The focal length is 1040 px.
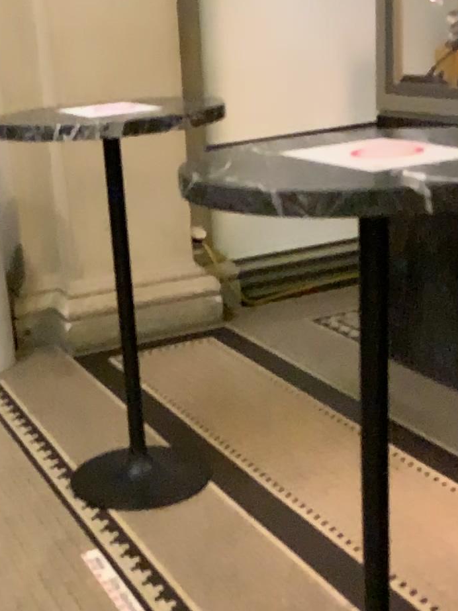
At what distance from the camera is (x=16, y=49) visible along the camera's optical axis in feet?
14.1

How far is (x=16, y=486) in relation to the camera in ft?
10.3

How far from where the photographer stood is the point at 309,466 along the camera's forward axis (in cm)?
319

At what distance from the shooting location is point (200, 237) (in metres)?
4.63

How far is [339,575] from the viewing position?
2.58 meters

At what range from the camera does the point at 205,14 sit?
4674 millimetres

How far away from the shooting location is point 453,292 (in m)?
3.69

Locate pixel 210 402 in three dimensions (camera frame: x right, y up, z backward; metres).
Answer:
(-0.07, -0.34, -3.72)

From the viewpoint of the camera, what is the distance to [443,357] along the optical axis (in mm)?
3777

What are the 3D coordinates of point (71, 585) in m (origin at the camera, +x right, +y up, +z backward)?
(-0.40, -0.70, -2.58)

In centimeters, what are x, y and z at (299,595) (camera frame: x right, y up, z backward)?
(17, -69, -249)

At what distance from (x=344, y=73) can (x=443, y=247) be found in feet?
5.47

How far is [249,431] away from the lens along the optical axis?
3.46 metres

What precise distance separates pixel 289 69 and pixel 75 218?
1.29 meters
